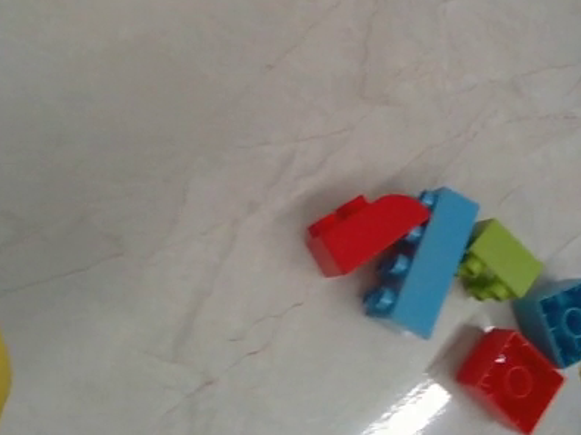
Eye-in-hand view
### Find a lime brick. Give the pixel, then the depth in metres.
column 500, row 262, 0.252 meters

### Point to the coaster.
coaster not visible

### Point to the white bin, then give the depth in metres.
white bin not visible

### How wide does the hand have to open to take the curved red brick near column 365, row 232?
0.025 meters

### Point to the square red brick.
column 512, row 379

